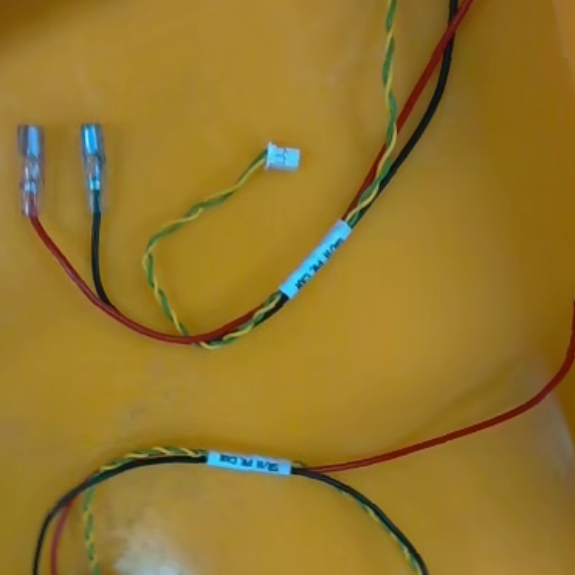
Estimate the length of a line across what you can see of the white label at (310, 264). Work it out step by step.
Real span: about 2.4 cm
Opposite edges: (284, 295), (347, 224)
Span in the image = sqrt((347 - 284)^2 + (295 - 224)^2) = 95 px
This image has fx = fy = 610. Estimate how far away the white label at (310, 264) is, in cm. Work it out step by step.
Depth = focal length * real span / span in the image = 610 * 2.4 / 95 = 15.4 cm
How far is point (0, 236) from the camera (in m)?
0.163
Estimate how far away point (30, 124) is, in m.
0.152
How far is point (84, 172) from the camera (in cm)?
15.6
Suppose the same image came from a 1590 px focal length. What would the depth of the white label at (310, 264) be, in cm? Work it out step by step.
Depth = focal length * real span / span in the image = 1590 * 2.4 / 95 = 40.2 cm
